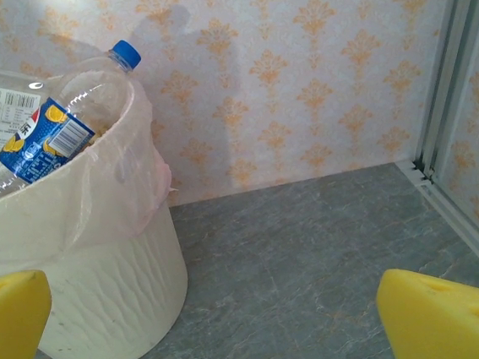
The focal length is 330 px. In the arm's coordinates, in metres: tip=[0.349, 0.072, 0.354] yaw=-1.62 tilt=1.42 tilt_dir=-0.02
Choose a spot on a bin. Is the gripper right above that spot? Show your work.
Bin: pixel (107, 274)
Where the gripper would land: below the picture
Offset right in the picture: about -0.139 m
Offset up in the picture: about 0.141 m
Picture right, in the arm's axes = (cos(yaw), sin(yaw)) = (cos(-1.62), sin(-1.62)) = (-0.049, -0.999)
Picture up, in the arm's axes = (-sin(yaw), cos(yaw)) = (0.999, -0.049)
Move = offset right * picture right + offset up * picture up = -0.139 * (-0.049, -0.999) + 0.141 * (0.999, -0.049) = (0.148, 0.132) m
Target = tip + move = (0.349, 0.072) + (0.148, 0.132) = (0.497, 0.204) m
Length of the move = sqrt(0.148^2 + 0.132^2) = 0.198 m
Lined up (within 0.02 m)? 0.198 >= 0.02, so no
